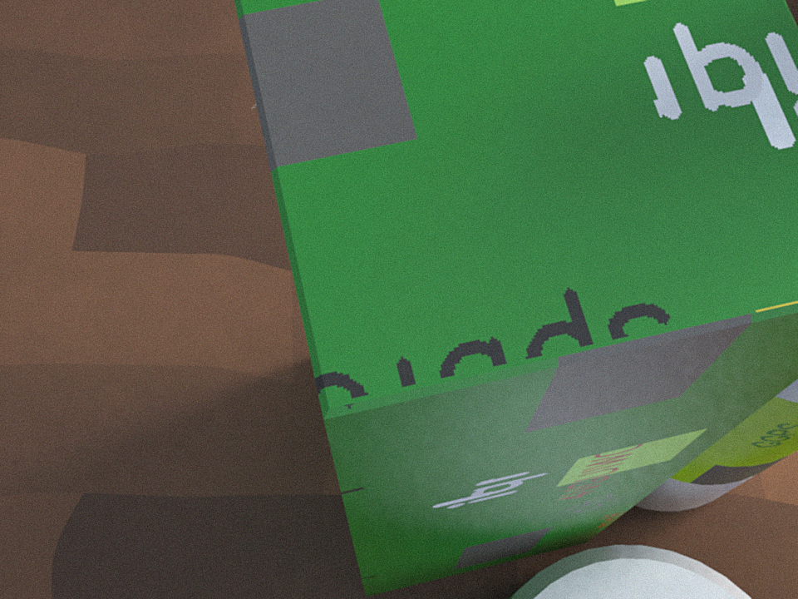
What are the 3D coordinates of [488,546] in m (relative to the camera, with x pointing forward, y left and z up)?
(0.237, -0.022, -0.060)

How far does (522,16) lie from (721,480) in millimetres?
168

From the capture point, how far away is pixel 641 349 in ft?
0.34

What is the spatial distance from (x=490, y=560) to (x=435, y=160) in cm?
18.2

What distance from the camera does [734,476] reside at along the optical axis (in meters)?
0.24

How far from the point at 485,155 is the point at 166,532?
0.21 meters

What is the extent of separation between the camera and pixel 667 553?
0.26 m

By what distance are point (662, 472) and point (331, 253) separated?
11.2 cm

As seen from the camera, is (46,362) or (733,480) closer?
(733,480)

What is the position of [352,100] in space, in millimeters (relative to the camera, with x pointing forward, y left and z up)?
(114, 5, 23)

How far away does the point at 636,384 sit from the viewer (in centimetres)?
11.8

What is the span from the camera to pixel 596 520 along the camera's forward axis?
24.1cm

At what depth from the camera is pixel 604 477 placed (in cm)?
18.1

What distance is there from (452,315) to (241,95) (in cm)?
26.0

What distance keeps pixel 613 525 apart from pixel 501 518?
10.4 cm

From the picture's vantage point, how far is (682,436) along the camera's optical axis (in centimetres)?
15.9

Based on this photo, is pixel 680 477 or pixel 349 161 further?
pixel 680 477

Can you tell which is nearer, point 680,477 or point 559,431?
point 559,431

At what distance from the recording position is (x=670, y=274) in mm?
106

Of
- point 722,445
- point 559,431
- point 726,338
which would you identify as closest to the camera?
point 726,338

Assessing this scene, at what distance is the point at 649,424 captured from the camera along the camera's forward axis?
144mm

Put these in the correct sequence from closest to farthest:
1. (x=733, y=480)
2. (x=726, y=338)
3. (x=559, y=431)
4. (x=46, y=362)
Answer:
1. (x=726, y=338)
2. (x=559, y=431)
3. (x=733, y=480)
4. (x=46, y=362)

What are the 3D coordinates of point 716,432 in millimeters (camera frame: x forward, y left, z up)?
(163, -53, -22)
